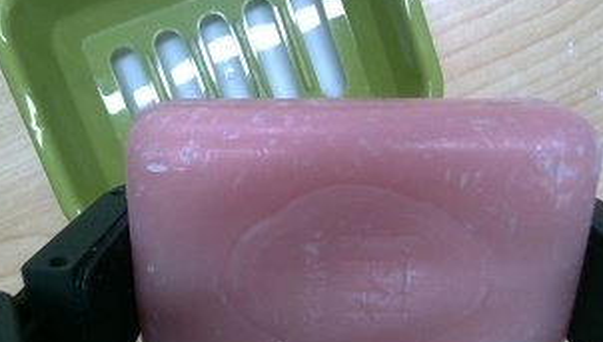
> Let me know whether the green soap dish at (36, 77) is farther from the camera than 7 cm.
Yes
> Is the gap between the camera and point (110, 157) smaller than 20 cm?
Yes
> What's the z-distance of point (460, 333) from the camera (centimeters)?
Around 7.1 cm
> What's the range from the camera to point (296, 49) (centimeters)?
Around 16.2 cm
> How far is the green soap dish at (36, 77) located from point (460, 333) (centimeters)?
Around 14.1 cm
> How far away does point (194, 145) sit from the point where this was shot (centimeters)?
Around 6.3 cm
